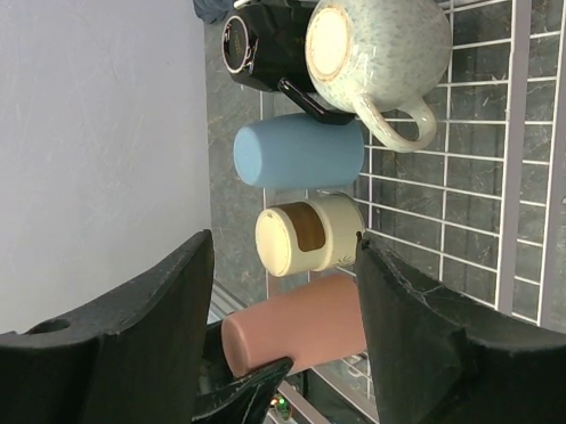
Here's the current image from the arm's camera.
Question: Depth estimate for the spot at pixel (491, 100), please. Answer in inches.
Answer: Seen from the camera, the spot at pixel (491, 100) lies at a depth of 13.7 inches.

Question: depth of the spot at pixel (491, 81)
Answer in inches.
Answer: The spot at pixel (491, 81) is at a depth of 13.6 inches.

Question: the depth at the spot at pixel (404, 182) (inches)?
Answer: The range from the camera to the spot at pixel (404, 182) is 17.2 inches.

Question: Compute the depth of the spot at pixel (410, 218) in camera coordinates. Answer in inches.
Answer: The camera sees the spot at pixel (410, 218) at a depth of 17.3 inches.

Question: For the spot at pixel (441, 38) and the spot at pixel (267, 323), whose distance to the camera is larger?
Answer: Depth comparison of the spot at pixel (441, 38) and the spot at pixel (267, 323): the farther is the spot at pixel (267, 323).

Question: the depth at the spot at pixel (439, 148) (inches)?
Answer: The distance between the lens and the spot at pixel (439, 148) is 15.6 inches.

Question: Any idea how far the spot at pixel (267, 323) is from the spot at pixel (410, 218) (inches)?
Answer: The real-world distance between the spot at pixel (267, 323) and the spot at pixel (410, 218) is approximately 6.7 inches.

